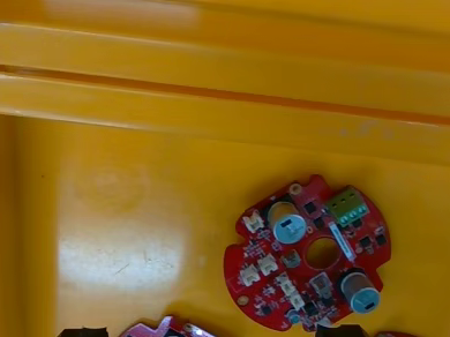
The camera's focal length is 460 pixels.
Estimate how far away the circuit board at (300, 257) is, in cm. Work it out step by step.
Physical span: about 9.1 cm
Endpoints: (226, 284), (386, 227)
Span in pixels = sqrt((386 - 226)^2 + (284 - 227)^2) = 170 px
Distance = focal length * physical span / span in pixels = 460 * 9.1 / 170 = 24.6 cm
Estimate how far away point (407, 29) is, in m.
0.206
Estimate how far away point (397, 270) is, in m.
0.255
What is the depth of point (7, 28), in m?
0.144
